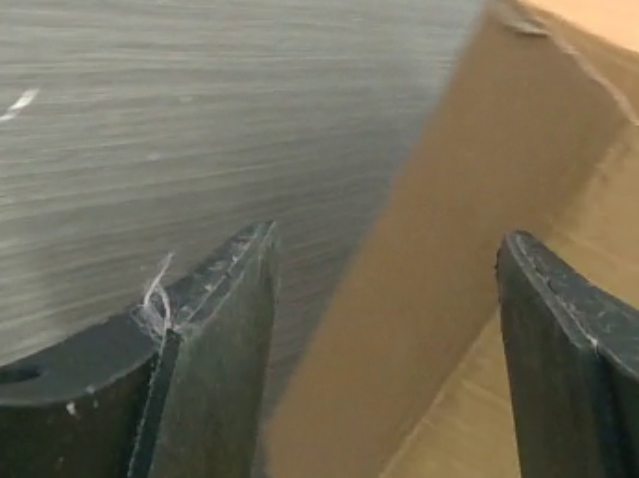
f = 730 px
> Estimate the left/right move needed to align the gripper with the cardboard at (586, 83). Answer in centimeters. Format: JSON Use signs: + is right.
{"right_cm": 4.7}
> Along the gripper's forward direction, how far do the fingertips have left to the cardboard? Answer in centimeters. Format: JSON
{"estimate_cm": 3.6}
